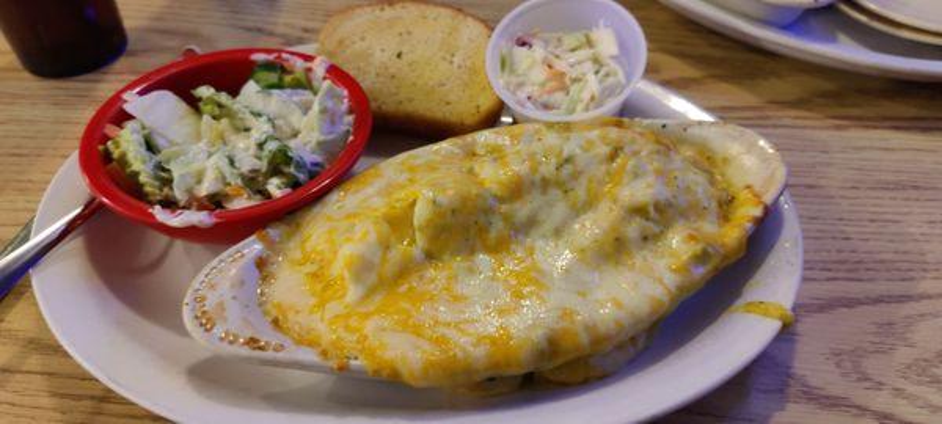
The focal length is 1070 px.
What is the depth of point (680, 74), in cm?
57.7
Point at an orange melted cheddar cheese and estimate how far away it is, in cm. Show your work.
Pixel: (506, 252)
Edge pixels: (261, 299), (760, 200)
Span in the image = √((760 - 261)² + (299 - 200)²) = 509 px
True span ≈ 19.4 cm
Depth = focal length · true span / span in the image = 1070 · 19.4 / 509 = 40.8 cm
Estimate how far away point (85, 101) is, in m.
0.581
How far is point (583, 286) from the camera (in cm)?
39.7
